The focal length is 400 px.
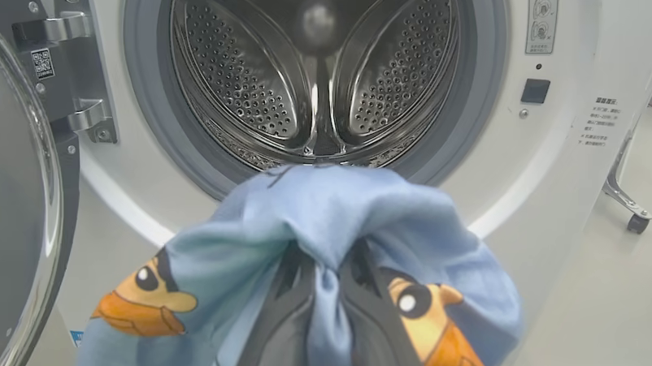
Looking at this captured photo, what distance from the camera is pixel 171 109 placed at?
0.360 meters

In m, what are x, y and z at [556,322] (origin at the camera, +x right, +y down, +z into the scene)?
(0.417, 0.254, 0.744)

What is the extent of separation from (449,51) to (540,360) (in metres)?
0.565

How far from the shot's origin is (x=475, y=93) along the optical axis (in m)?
0.356

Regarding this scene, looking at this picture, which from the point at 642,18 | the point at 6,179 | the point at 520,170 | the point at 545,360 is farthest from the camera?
the point at 545,360

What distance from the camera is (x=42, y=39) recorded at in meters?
0.281

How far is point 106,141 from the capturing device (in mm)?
373

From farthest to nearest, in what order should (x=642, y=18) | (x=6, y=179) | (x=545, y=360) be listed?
(x=545, y=360) > (x=642, y=18) > (x=6, y=179)

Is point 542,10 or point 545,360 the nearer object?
point 542,10

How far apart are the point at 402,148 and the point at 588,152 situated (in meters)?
0.168

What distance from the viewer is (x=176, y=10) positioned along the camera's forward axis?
1.050 feet

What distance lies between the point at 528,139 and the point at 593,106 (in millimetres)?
58

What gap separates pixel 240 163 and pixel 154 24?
15.8 cm

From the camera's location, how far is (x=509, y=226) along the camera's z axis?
408 millimetres

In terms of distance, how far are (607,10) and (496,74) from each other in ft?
0.305

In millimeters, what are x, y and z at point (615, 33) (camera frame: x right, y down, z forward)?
(233, -120, 317)

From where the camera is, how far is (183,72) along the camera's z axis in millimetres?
353

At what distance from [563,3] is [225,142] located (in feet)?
1.062

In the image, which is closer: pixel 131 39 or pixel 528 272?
pixel 131 39

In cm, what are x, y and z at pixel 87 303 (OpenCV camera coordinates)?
(-27.1, 13.8, 45.8)

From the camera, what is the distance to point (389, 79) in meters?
0.383

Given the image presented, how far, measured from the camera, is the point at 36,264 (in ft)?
0.785
